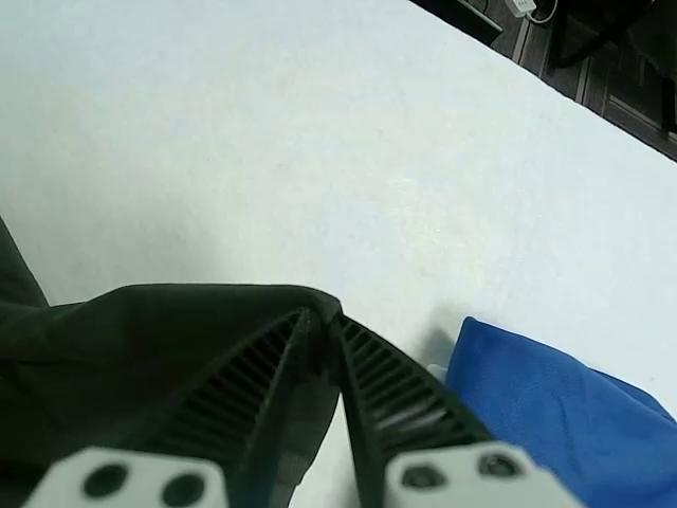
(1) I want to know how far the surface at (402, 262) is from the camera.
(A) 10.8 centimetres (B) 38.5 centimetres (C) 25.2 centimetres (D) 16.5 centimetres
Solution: C
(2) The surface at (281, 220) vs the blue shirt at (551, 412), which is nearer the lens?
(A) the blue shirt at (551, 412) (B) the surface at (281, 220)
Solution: A
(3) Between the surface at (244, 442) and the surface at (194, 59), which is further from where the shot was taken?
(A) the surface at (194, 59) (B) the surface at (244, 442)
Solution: A
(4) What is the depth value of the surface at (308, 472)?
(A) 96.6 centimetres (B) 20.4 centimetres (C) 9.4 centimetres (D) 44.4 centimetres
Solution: B
